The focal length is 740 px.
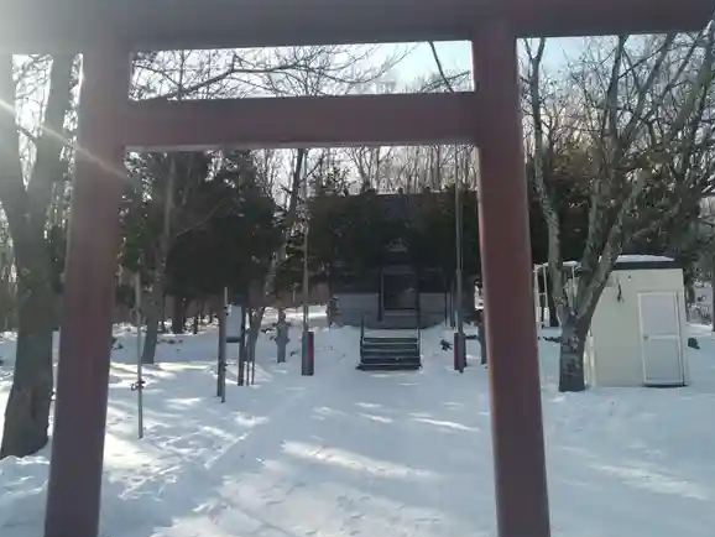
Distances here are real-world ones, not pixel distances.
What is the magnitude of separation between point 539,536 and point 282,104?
10.5 feet

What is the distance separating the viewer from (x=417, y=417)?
11.0 metres

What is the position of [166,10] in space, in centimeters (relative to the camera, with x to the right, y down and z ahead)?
(-127, -171, 495)

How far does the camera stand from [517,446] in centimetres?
459

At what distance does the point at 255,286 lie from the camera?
28289mm

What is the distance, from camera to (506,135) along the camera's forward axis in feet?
15.8

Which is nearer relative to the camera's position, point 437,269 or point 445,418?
point 445,418

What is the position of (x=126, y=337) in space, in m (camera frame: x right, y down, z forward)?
(-10.11, 3.01, 32.85)

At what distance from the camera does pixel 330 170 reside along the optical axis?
3171 cm

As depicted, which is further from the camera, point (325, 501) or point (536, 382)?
point (325, 501)

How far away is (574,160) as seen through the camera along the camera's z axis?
1585 centimetres

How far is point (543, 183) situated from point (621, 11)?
900 centimetres

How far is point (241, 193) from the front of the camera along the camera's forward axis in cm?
2676

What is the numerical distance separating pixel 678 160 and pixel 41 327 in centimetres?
1078

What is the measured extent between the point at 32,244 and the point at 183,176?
15.3 meters

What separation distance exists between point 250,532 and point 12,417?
3707 mm

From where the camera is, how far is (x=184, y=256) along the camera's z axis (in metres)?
27.1

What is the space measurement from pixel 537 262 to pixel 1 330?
27.5 metres

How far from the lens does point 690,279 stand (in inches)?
1353

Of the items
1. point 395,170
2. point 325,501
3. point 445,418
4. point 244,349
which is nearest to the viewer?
point 325,501

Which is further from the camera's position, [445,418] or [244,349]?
[244,349]

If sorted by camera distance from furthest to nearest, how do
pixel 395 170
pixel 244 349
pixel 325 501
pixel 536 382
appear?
pixel 395 170
pixel 244 349
pixel 325 501
pixel 536 382

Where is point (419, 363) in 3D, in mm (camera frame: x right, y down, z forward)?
(1697, 2568, 20184)
